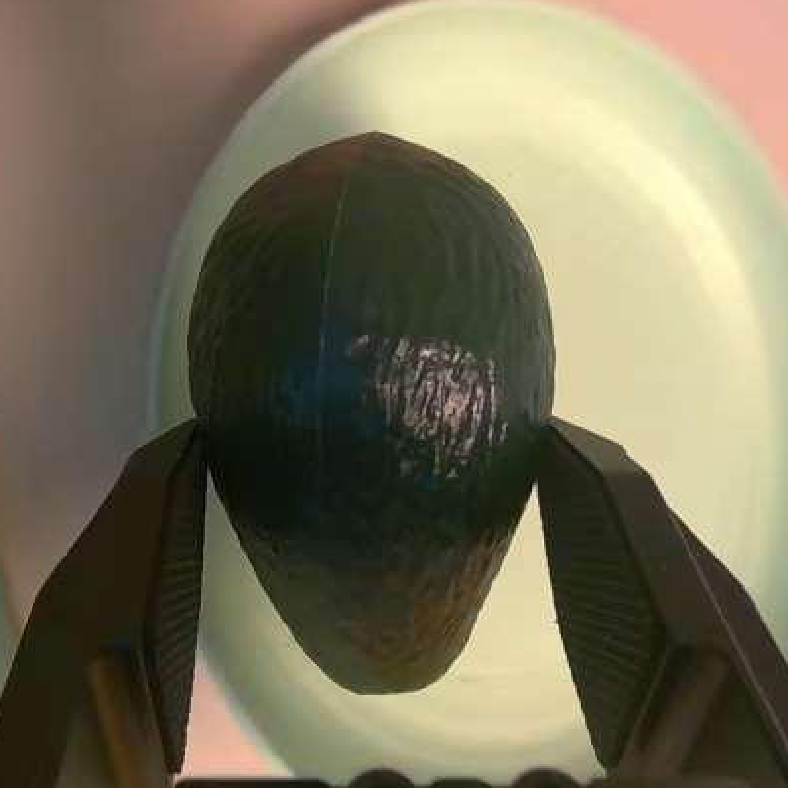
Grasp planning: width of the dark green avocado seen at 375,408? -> 0.051 metres
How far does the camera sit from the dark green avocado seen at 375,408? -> 0.097 metres
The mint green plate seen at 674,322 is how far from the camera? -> 0.213 metres
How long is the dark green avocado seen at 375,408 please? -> 0.084 metres
